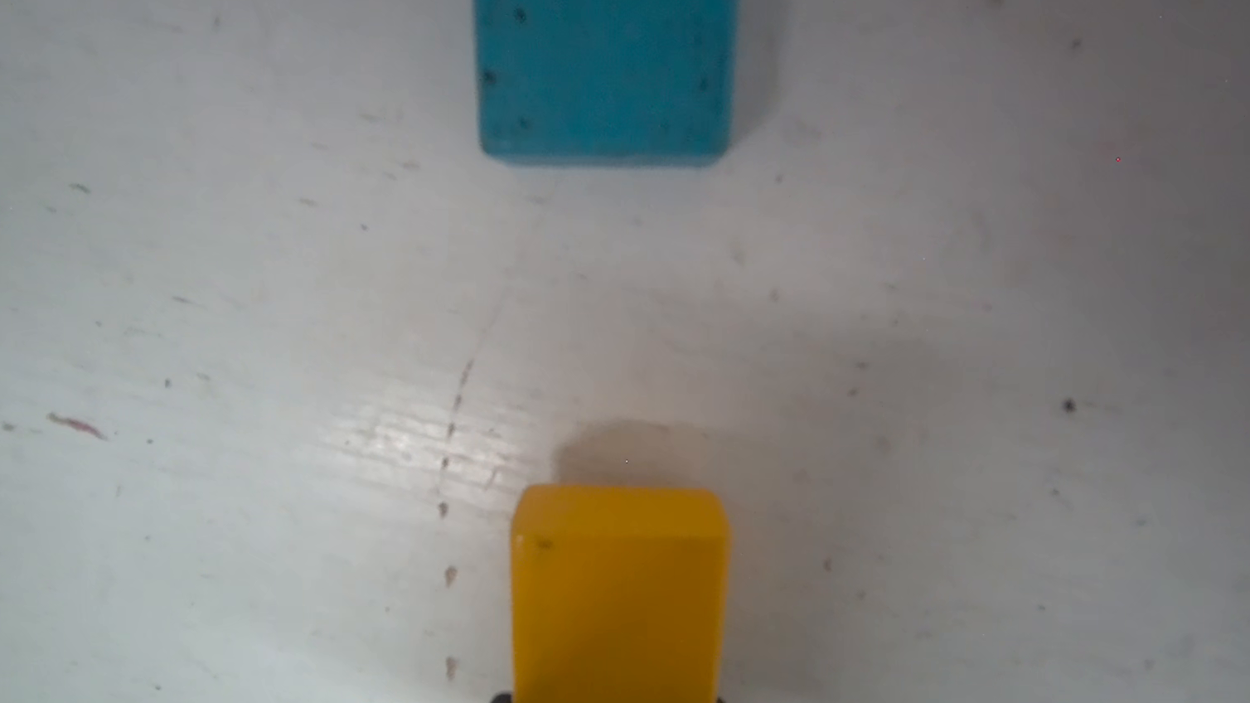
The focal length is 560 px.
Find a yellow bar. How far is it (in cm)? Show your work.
Position in the image: (619, 556)
Endpoints: (514, 698), (715, 698)
Size in the image = 715 - 514 = 201 px
True size ~ 2.8 cm
Distance = focal length * true size / size in the image = 560 * 2.8 / 201 = 7.8 cm
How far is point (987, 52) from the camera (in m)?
0.07
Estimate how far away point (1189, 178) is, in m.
0.07
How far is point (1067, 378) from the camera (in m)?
0.08
